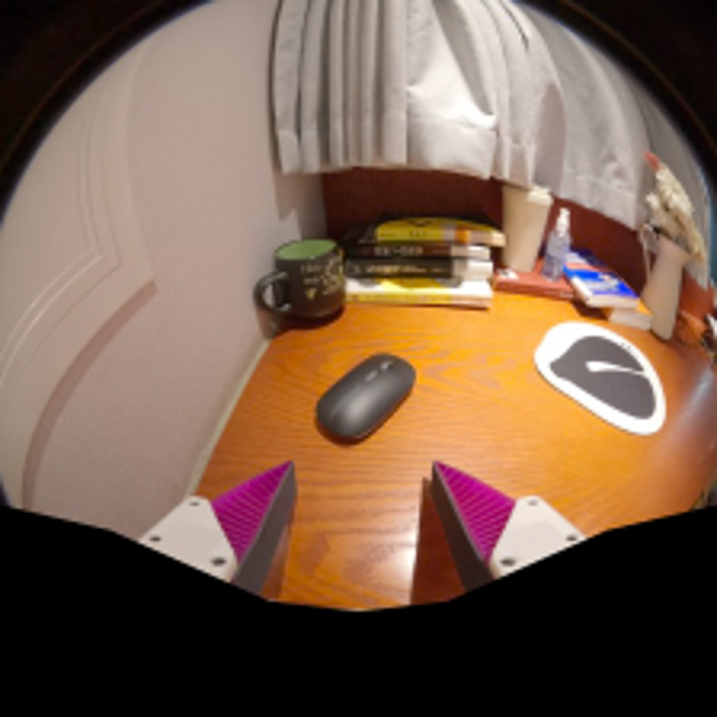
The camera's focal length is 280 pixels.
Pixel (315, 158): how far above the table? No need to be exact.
21 cm
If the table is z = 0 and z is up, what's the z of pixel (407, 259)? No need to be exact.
5 cm
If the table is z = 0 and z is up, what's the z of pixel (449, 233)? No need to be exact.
9 cm
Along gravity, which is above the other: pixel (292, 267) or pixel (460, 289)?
Pixel (292, 267)
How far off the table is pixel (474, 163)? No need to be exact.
21 cm
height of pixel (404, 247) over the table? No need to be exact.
7 cm
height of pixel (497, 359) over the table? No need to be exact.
0 cm
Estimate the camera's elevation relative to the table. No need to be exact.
21 cm
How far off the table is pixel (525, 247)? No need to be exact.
7 cm
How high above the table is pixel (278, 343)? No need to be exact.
0 cm
